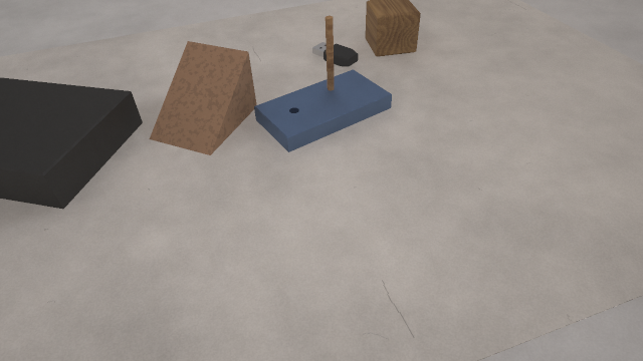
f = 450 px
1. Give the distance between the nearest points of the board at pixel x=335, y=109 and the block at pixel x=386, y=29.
about 4 centimeters
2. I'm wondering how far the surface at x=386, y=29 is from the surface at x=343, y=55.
about 3 centimeters
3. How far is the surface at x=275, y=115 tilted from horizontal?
about 0 degrees
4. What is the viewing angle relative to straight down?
about 48 degrees
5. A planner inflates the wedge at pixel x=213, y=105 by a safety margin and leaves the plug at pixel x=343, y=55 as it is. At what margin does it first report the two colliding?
about 7 centimeters
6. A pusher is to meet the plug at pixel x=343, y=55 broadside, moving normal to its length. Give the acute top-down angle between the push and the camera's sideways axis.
about 48 degrees
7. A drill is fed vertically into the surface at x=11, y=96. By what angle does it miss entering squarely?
about 0 degrees
